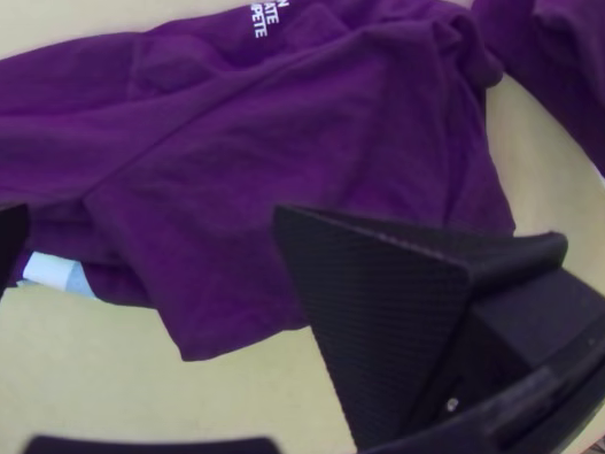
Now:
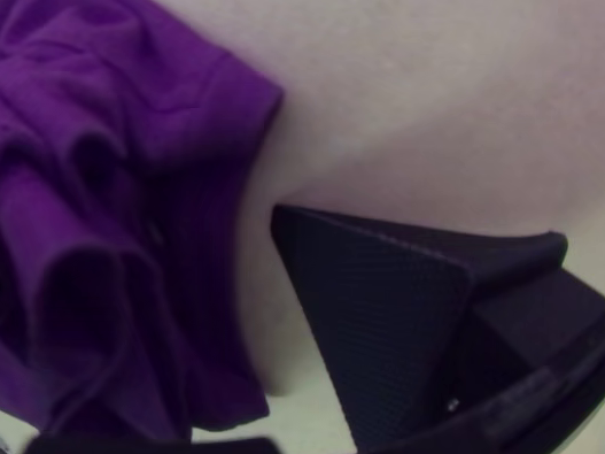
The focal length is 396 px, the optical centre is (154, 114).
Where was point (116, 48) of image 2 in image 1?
[231, 55]
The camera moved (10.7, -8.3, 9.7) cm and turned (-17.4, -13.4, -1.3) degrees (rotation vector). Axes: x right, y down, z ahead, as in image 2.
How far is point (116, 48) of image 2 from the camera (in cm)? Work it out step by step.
In image 1: (231, 55)
Lens distortion: small
Without the rotation = (231, 55) rotated by (17.4, 13.4, 1.3) degrees = (352, -86)
Parallax in x = 352 - 116 = 236 px
Pixels from centre = 352 - 154 = 198 px
Depth = (focal length * move right - pixels from centre * move ahead) / parallax = (396 * 10.7 - 198 * 9.7) / 236 = (4237.2 - 1920.6) / 236 = 2316.6 / 236 = 9.8 cm
